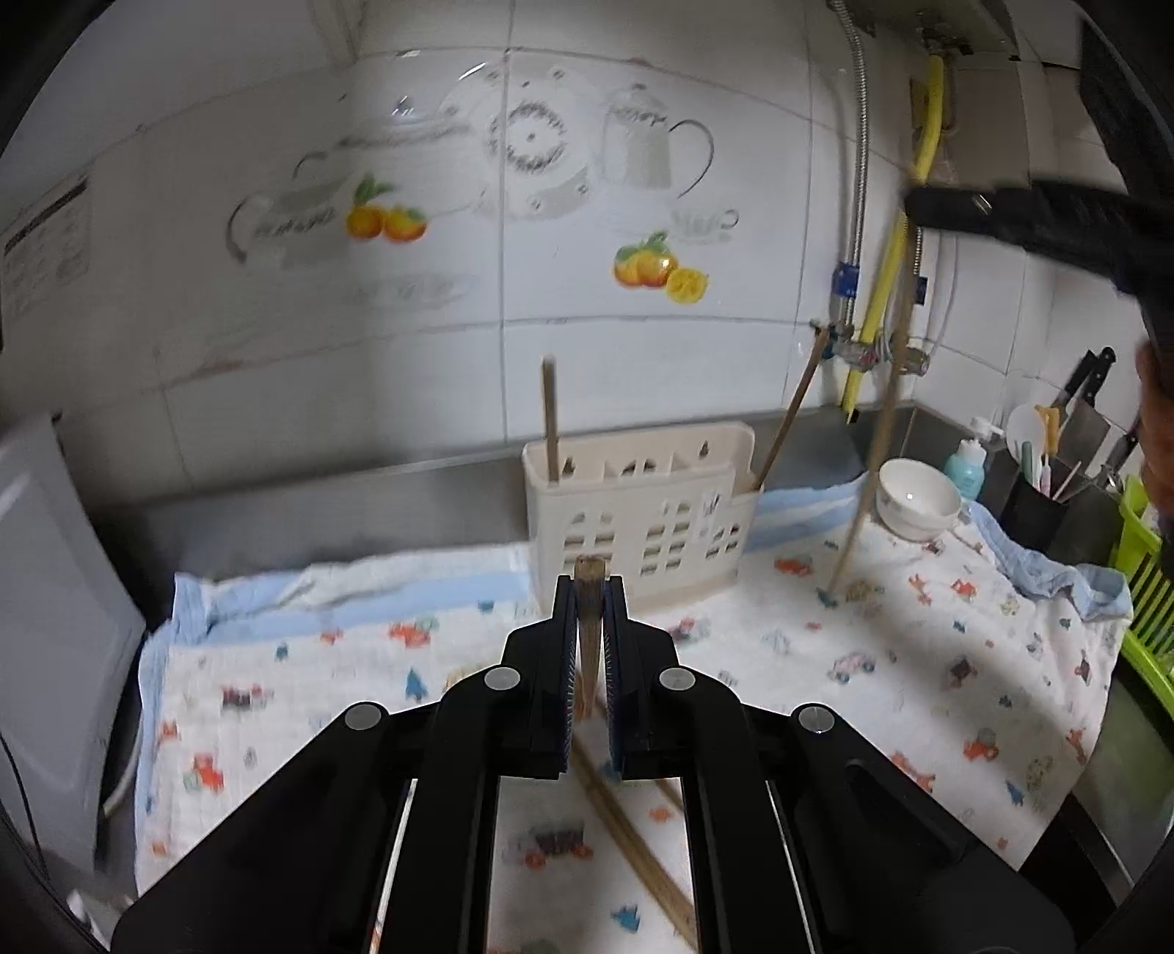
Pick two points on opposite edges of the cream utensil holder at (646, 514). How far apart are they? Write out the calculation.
Physical size ≈ 14.9 cm
Opposite edges: (636, 430), (652, 605)
Size in the image = √((652 - 636)² + (605 - 430)²) = 176 px
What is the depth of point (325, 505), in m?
0.351
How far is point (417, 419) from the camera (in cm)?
37.8
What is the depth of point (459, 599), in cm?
38.6
